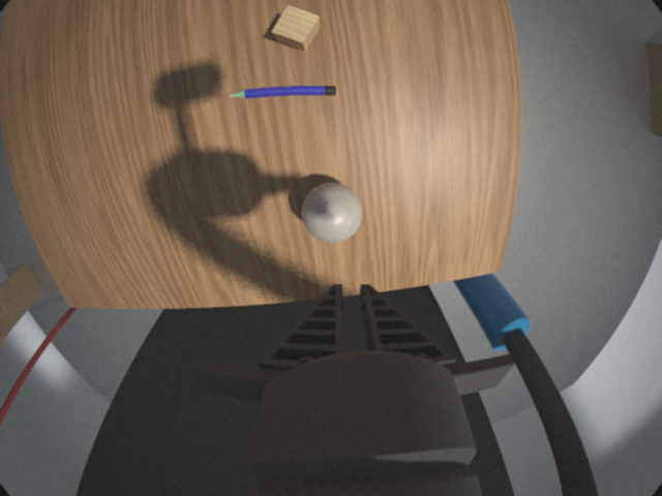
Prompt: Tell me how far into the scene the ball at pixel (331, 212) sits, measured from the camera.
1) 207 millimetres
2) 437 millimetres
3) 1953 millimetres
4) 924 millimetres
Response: 1

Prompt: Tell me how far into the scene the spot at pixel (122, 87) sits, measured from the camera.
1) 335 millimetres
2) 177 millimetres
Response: 2

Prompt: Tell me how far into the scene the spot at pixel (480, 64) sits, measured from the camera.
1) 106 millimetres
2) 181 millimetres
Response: 2

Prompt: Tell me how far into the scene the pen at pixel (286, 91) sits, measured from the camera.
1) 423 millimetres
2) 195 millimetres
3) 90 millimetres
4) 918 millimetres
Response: 2

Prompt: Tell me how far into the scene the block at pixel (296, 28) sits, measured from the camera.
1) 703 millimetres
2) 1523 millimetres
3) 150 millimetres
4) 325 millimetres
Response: 3

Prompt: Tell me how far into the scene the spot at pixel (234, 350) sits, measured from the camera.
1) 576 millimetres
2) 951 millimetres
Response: 1

